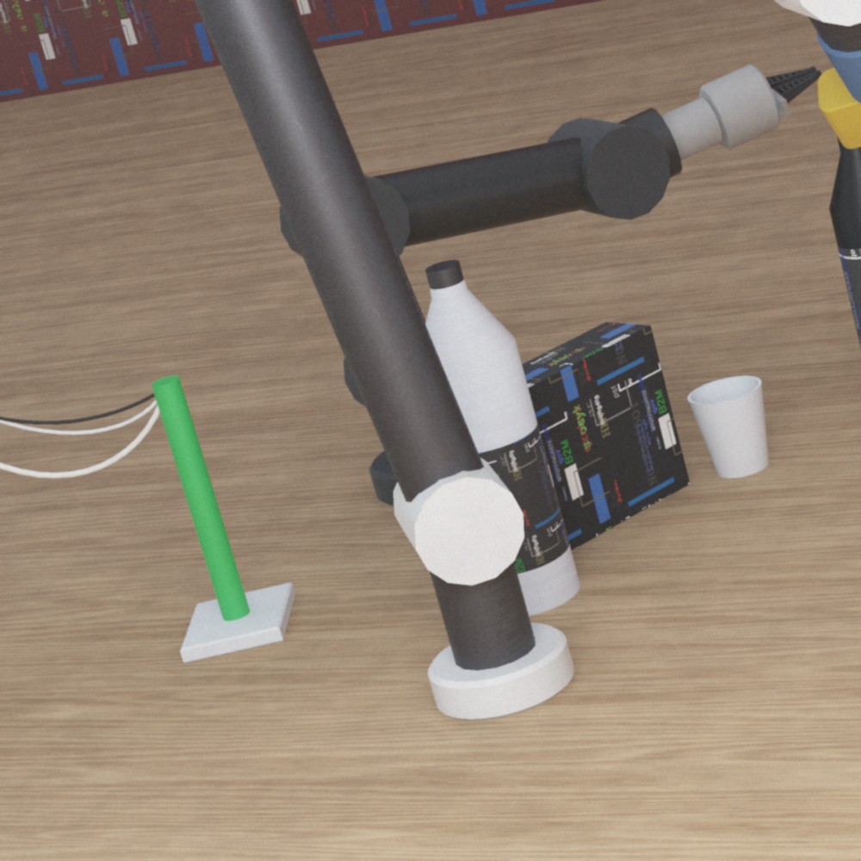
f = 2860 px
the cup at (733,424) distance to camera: 2.7 m
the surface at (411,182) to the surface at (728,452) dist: 0.4 m
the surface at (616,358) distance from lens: 2.6 m
